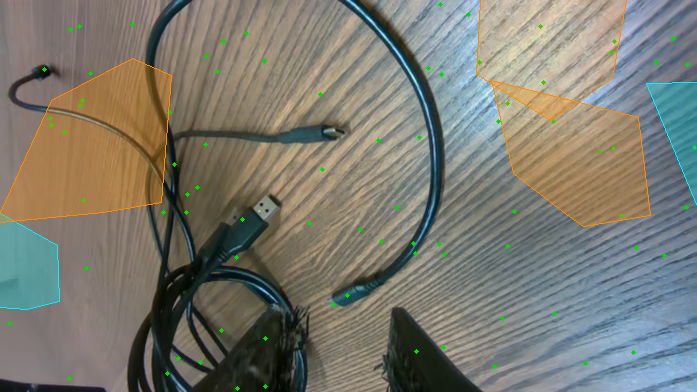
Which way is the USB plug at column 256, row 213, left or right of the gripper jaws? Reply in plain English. My answer: left.
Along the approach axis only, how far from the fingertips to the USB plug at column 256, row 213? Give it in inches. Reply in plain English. The USB plug at column 256, row 213: 4.8 inches.
